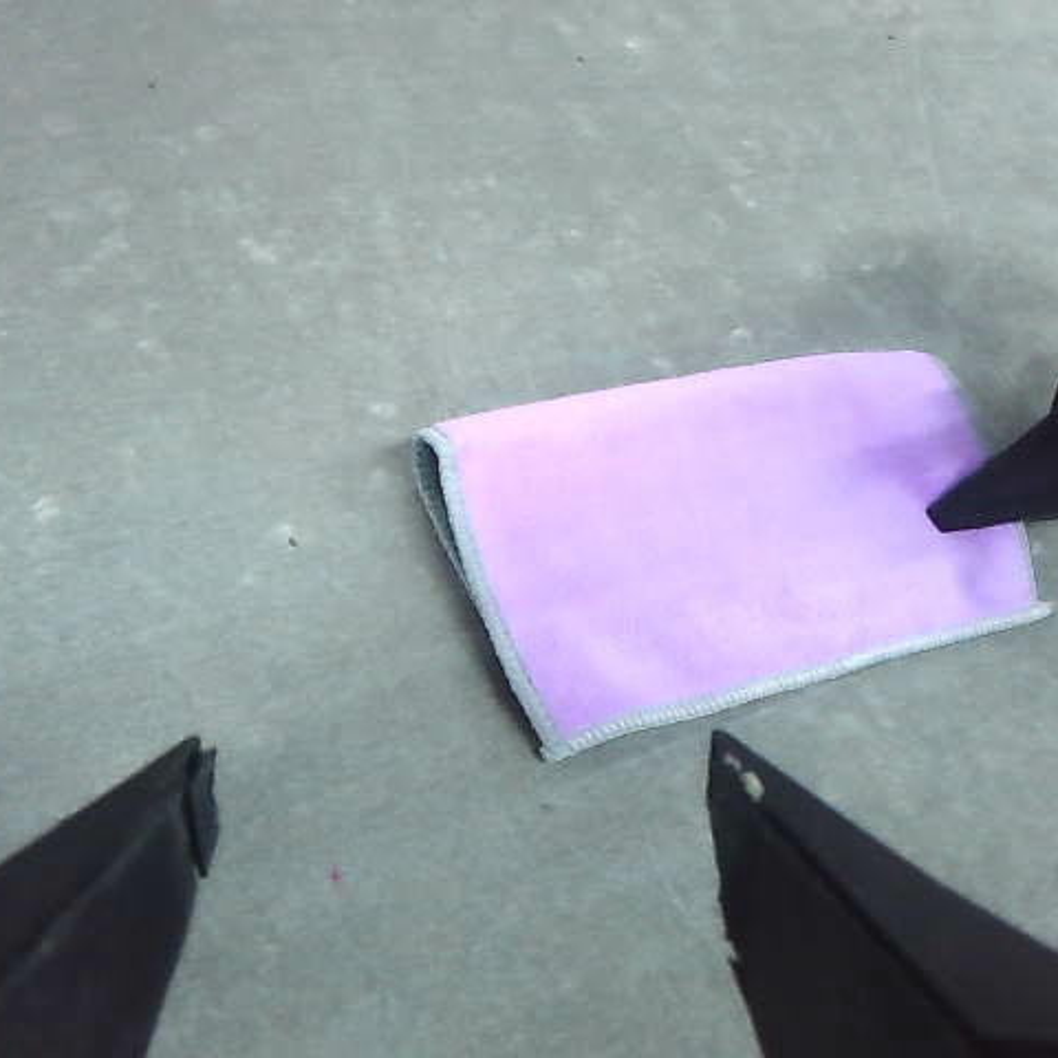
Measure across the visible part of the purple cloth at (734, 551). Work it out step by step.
True size ~ 13.1 cm
Endpoints: (683, 378), (775, 691)
Size in pixels = sqrt((775 - 683)**2 + (691 - 378)**2) = 326 px
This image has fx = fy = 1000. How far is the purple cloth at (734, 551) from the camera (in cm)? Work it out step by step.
Distance from the camera = focal length * true size / size in pixels = 1000 * 13.1 / 326 = 40.2 cm
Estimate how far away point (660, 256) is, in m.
0.471
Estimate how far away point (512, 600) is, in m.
0.339
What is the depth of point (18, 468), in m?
0.339
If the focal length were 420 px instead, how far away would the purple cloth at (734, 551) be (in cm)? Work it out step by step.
Distance from the camera = focal length * true size / size in pixels = 420 * 13.1 / 326 = 16.9 cm
